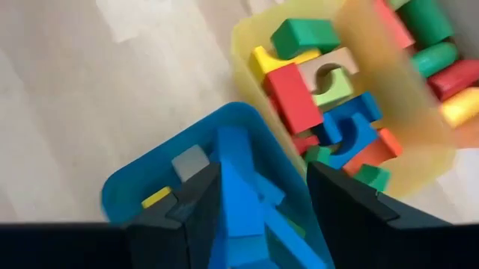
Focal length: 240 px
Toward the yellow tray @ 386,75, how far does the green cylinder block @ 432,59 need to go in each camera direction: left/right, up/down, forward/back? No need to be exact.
left 0.07 m; down 0.02 m; back 0.03 m
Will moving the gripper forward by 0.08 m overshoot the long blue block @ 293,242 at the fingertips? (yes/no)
yes
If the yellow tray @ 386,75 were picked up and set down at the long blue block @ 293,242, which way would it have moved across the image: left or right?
left
